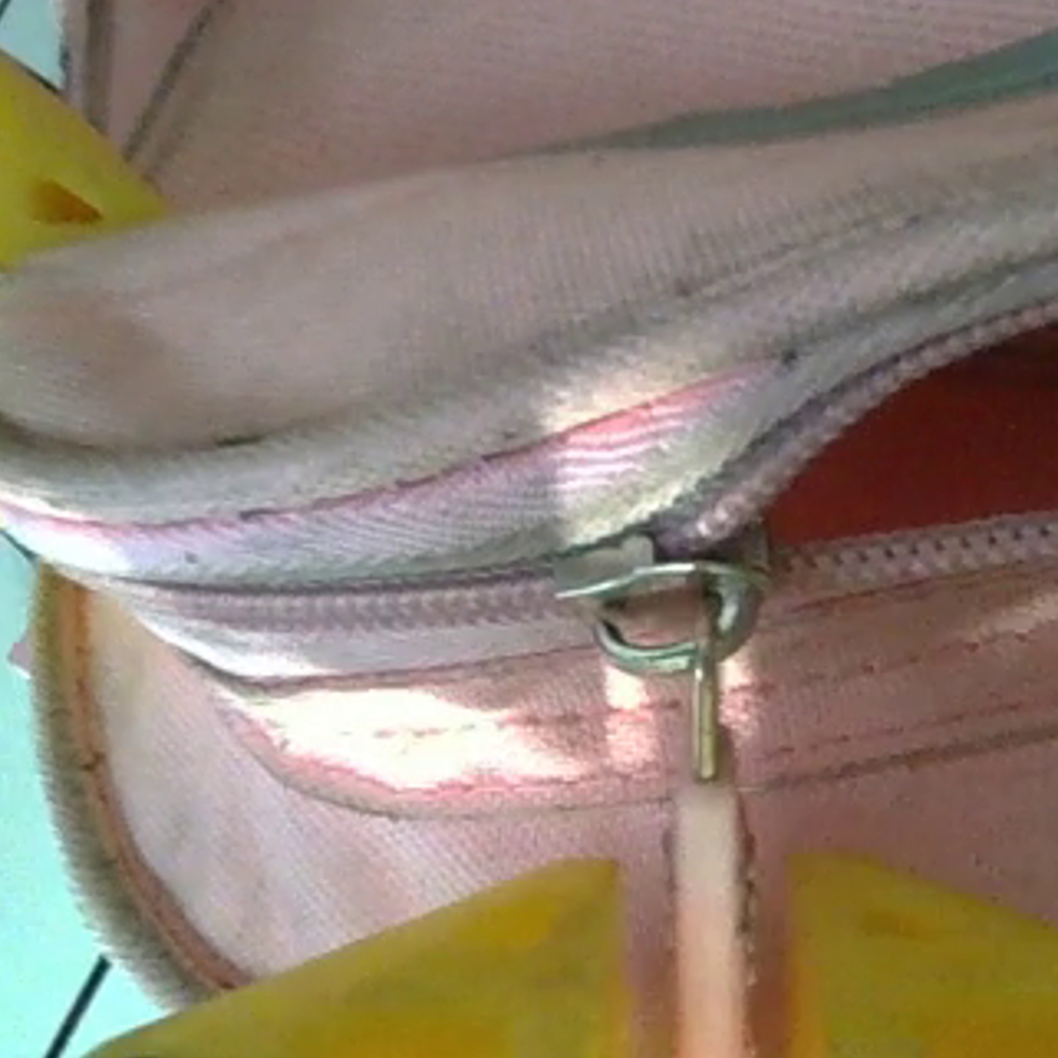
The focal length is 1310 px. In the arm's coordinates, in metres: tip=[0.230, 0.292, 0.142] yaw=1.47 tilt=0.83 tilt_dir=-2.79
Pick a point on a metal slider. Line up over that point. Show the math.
Metal slider: at (667, 604)
Where the gripper would land: (700, 926)
Error right in the picture ≈ -0.001 m
Error up in the picture ≈ 0.023 m
Picture right, in the arm's axes = (cos(yaw), sin(yaw)) = (cos(1.47), sin(1.47)) = (0.101, 0.995)
Picture up, in the arm's axes = (-sin(yaw), cos(yaw)) = (-0.995, 0.101)
Move = error right · picture right + error up · picture up = -0.001 · (0.101, 0.995) + 0.023 · (-0.995, 0.101) = (-0.023, 0.001) m
Target = tip + move = (0.230, 0.292) + (-0.023, 0.001) = (0.207, 0.293) m
Length of the move = √((-0.023)² + 0.001²) = 0.023 m
Lined up before the move (within 0.02 m)? 0.023 ≥ 0.02, so no
